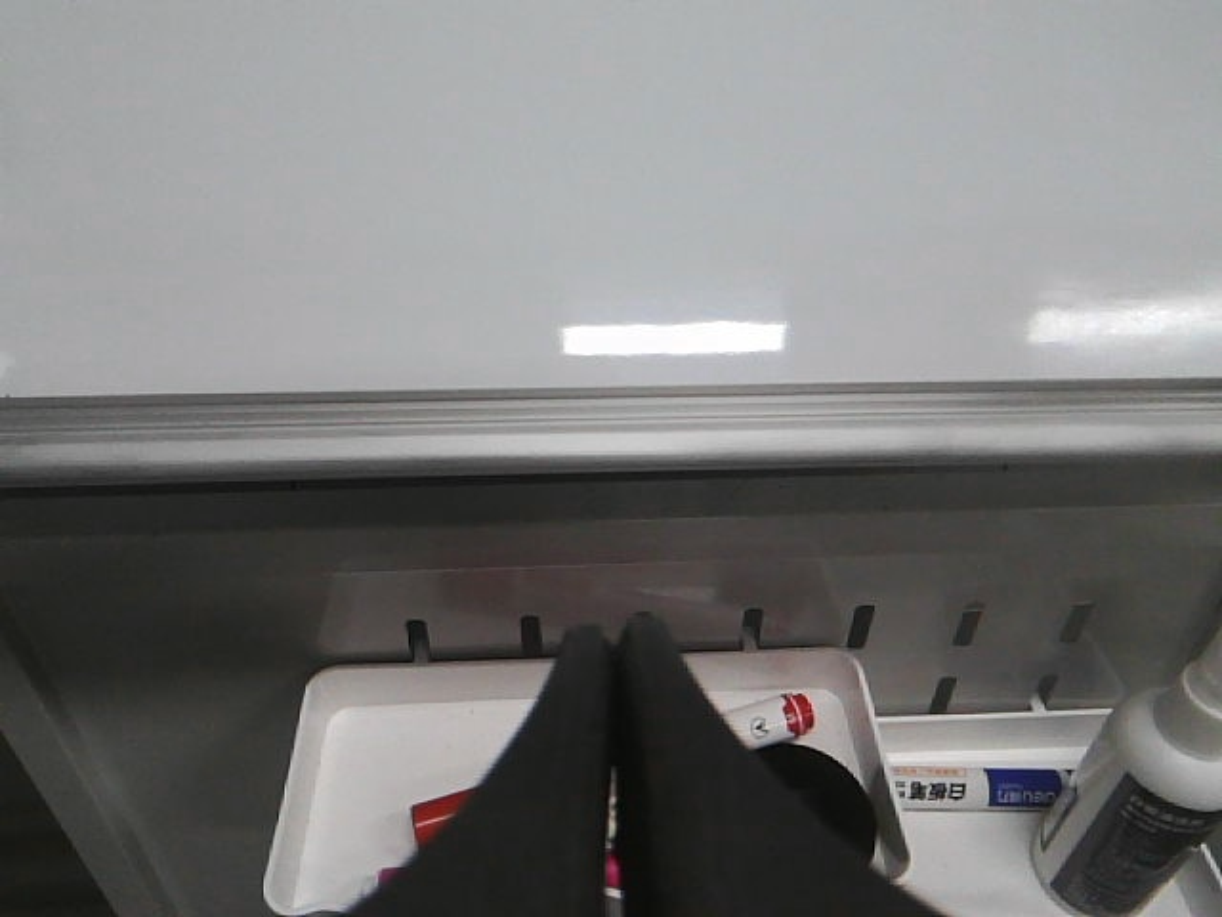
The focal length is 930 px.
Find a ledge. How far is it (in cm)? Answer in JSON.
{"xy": [611, 430], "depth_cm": 23.2}
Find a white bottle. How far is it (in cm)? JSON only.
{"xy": [1137, 793], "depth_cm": 30.0}
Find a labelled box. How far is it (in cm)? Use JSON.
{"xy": [976, 789], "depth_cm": 37.1}
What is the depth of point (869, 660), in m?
0.36
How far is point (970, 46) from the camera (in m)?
0.23
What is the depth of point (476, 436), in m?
0.23
